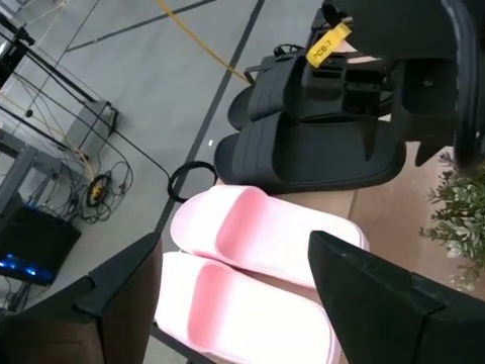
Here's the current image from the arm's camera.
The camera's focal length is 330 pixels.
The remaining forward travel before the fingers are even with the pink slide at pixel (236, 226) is 0.241 m.
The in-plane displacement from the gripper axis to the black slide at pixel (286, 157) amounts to 0.092 m right and 0.050 m down.
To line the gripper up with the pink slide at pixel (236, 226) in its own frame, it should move 0.028 m right and 0.118 m down.
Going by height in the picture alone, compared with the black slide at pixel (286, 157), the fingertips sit lower.
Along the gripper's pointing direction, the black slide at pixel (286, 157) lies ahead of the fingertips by 0.296 m.
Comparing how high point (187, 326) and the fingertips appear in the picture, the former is lower.
